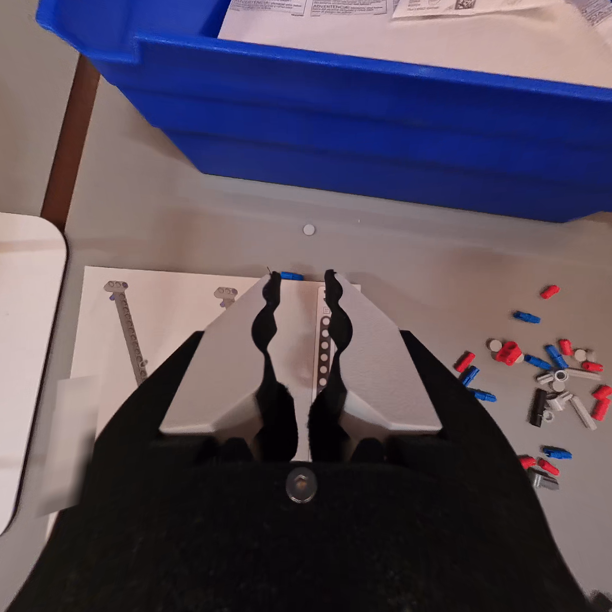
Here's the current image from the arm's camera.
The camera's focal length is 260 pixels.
the point at [441, 253] vs the point at [431, 432], which is further away
the point at [441, 253]
Check: the point at [587, 66] nearer than 30 centimeters to camera?
yes
Tell me the distance from the viewpoint to the point at [162, 397].
~7.0 centimeters
For this image, determine the depth of the point at [94, 69].
~20.1 centimeters
Would you say the point at [212, 178] sits under 44 centimeters away from the camera?
yes
how far away is the point at [441, 427] from the camera in this shot
~6.4 centimeters
